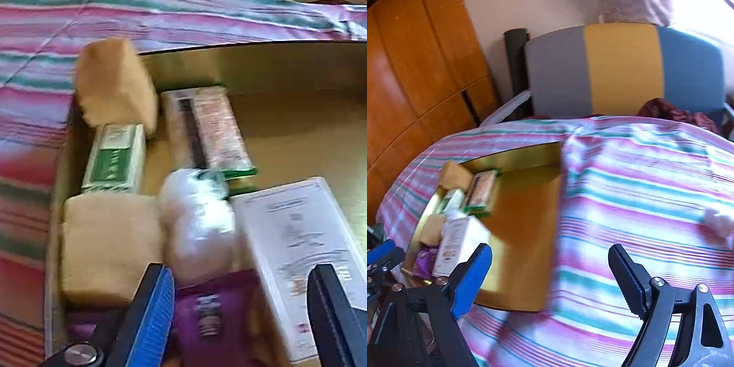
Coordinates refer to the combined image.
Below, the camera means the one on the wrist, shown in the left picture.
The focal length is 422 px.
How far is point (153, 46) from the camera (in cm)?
44.0
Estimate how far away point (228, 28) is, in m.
0.474
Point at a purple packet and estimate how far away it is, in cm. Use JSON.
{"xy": [211, 332], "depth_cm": 18.5}
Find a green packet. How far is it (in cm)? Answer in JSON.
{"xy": [113, 159], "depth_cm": 26.9}
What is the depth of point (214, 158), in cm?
29.1
